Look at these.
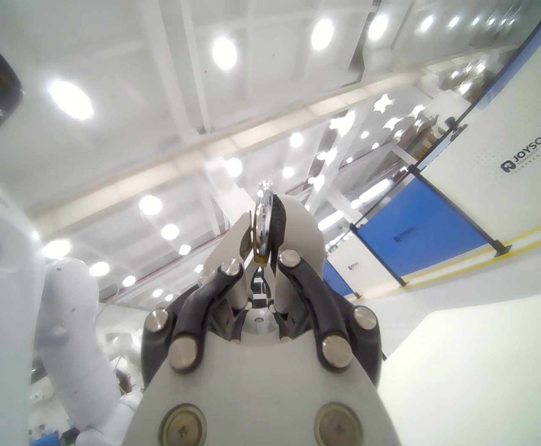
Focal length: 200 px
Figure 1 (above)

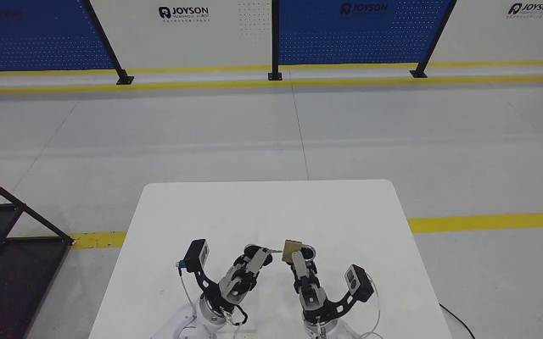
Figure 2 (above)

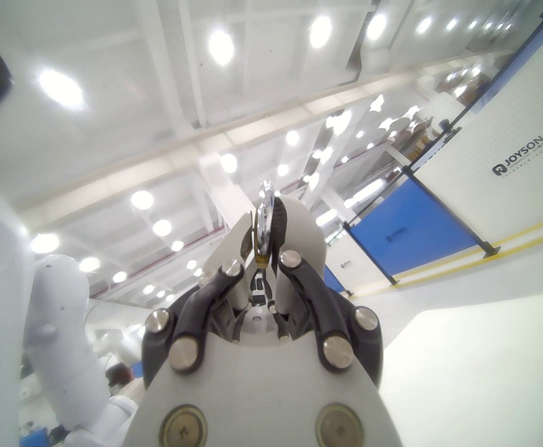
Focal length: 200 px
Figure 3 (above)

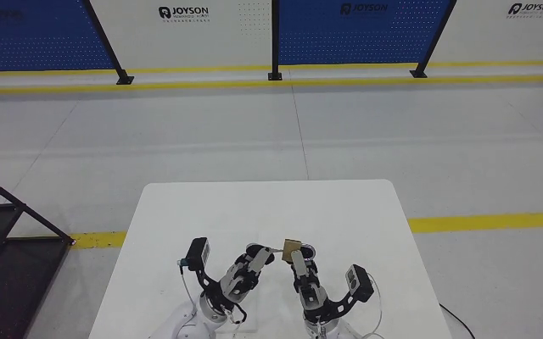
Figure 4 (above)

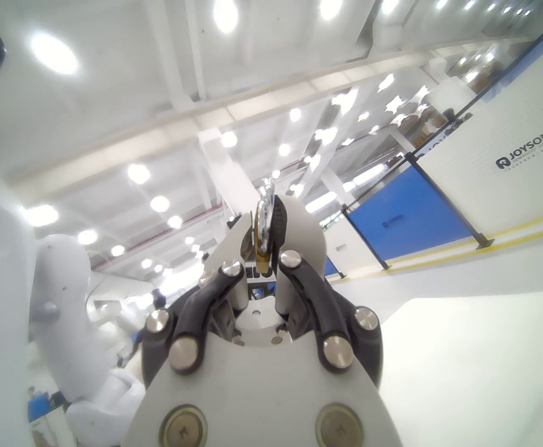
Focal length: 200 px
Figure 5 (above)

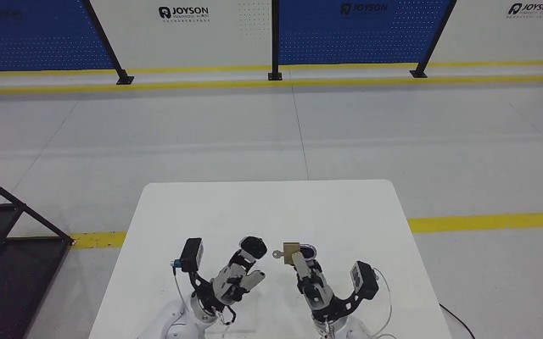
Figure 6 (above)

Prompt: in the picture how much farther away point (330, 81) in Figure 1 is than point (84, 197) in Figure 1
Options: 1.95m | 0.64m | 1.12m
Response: 1.12m

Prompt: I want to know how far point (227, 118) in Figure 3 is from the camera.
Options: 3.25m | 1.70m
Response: 3.25m

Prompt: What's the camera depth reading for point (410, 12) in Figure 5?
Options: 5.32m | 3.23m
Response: 3.23m

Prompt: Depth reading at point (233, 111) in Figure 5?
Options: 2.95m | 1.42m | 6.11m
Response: 2.95m

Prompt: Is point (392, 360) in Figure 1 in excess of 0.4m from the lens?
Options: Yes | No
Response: Yes

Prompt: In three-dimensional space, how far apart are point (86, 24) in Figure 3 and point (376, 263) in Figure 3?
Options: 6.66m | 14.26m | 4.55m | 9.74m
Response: 4.55m

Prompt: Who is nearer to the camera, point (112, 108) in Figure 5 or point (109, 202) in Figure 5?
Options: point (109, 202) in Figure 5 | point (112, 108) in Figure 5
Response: point (112, 108) in Figure 5

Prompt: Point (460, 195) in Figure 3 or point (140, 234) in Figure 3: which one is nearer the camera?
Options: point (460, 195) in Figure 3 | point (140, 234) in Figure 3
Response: point (460, 195) in Figure 3

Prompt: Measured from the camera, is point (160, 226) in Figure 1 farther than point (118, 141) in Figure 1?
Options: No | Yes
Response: Yes

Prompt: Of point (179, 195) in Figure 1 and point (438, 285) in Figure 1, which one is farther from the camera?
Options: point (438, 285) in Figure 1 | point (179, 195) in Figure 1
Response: point (179, 195) in Figure 1

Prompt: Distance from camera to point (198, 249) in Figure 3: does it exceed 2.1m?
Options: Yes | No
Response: Yes

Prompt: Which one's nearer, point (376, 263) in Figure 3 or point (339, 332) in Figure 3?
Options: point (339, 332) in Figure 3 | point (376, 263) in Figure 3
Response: point (339, 332) in Figure 3

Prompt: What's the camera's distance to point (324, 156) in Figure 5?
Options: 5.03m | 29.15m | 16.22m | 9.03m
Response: 5.03m

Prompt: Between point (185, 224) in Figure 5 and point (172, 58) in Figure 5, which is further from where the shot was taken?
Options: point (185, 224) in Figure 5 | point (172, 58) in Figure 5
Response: point (185, 224) in Figure 5

